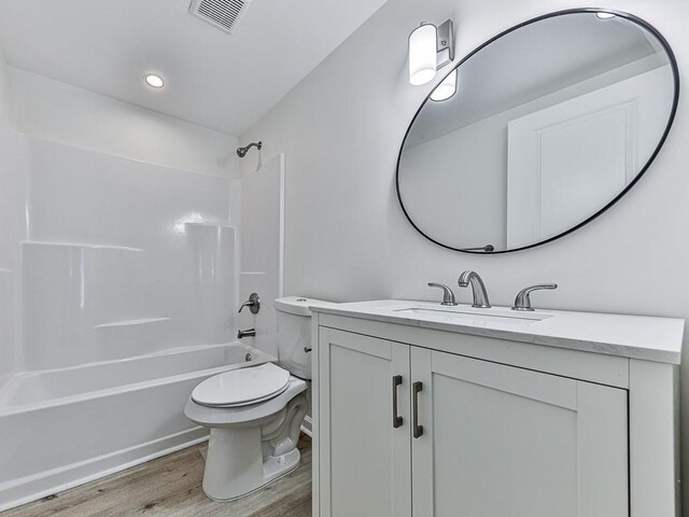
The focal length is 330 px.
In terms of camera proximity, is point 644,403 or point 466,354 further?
point 466,354

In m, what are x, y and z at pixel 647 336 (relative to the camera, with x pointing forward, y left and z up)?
(0.58, -0.53, -0.14)

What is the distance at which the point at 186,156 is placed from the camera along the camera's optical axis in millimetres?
2744

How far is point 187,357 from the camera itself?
2508 mm

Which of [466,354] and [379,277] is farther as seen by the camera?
[379,277]

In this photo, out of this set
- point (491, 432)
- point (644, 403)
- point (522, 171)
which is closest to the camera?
point (644, 403)

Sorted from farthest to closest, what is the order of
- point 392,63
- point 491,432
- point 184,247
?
point 184,247
point 392,63
point 491,432

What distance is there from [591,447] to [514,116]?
0.99m

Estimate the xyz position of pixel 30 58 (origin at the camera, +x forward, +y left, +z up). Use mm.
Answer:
(1965, 1871, 1190)

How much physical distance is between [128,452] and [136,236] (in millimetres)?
1445

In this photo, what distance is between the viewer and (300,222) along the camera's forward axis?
7.02ft

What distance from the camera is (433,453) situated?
790 millimetres

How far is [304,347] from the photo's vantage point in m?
1.74

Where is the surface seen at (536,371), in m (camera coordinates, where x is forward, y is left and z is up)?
(0.62, -0.36, -0.21)

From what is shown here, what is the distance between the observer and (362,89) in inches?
66.9

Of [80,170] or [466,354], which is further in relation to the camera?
[80,170]

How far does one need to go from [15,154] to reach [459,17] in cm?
253

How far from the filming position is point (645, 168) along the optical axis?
85 cm

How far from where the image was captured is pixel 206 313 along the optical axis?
2736mm

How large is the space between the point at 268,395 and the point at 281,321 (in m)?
0.45

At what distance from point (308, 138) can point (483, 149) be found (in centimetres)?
121

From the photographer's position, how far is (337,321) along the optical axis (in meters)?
1.08

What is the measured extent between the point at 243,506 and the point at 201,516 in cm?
17
